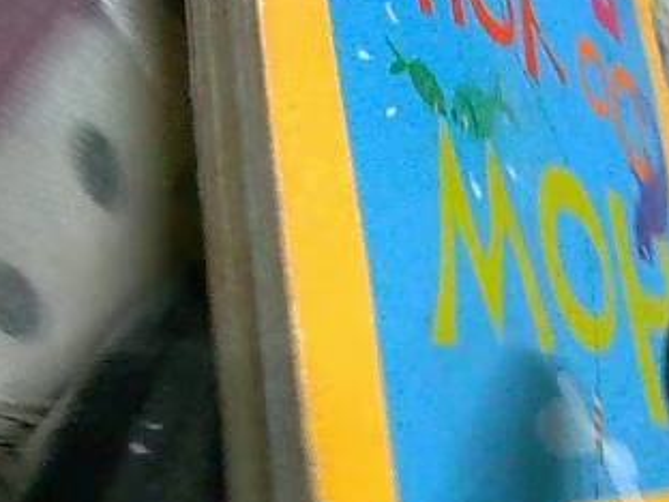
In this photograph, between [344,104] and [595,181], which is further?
[595,181]

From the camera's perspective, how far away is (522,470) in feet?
0.34

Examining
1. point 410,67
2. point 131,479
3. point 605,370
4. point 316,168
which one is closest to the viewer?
point 131,479

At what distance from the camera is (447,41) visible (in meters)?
0.12

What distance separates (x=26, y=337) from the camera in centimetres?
8.5

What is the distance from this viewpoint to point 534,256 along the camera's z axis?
0.12 m

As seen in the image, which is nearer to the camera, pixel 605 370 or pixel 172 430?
pixel 172 430

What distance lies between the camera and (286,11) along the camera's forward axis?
9.1cm

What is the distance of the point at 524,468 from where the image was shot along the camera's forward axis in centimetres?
10.5

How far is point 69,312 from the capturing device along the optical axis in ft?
0.29

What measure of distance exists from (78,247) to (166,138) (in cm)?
1.9

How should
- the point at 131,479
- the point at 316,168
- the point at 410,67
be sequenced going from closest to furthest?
the point at 131,479, the point at 316,168, the point at 410,67

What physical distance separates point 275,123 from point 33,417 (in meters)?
0.04

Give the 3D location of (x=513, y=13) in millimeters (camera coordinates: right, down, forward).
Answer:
(29, -39, 140)

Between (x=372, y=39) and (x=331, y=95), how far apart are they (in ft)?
0.05

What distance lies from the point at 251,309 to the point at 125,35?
4.2 centimetres

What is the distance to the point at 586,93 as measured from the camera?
160mm

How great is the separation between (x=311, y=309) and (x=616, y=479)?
69mm

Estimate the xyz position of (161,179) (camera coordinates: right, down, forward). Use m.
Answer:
(-0.020, -0.008, 0.102)

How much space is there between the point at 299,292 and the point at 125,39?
0.137 feet

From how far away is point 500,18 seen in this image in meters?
0.14

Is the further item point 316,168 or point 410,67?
point 410,67

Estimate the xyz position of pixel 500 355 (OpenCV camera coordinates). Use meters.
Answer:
(0.021, 0.013, 0.108)
